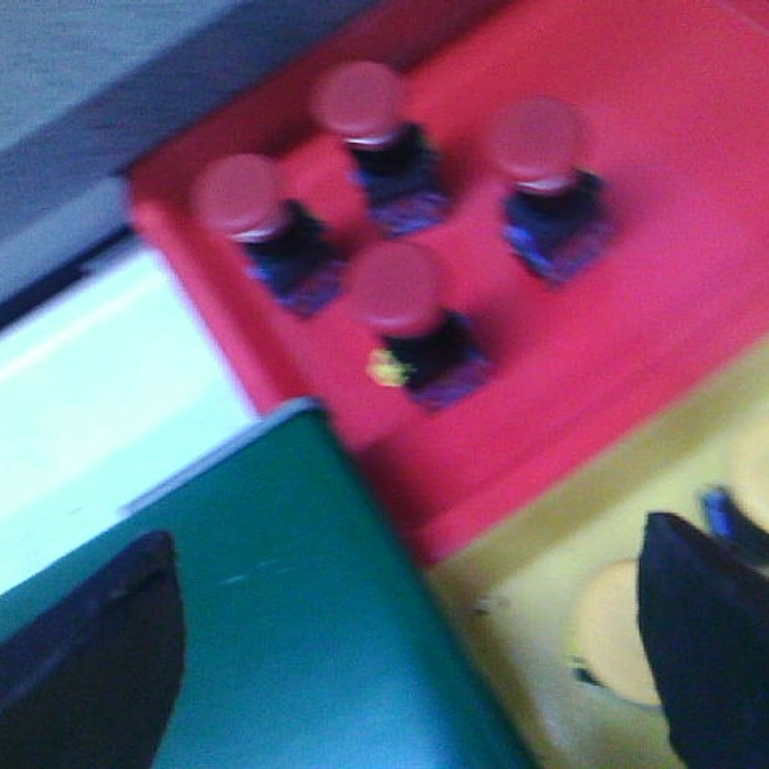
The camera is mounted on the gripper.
Operator: My fingers vs the red tray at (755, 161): how far apart, left to right? In cm, please.
Robot: right 15
Operator: What's the distance to the red button at (396, 281) from the camera position? In cm, please.
Robot: 28
Operator: How far forward of the tool tip is the red tray, along the tool axis? In cm, please.
Robot: 27
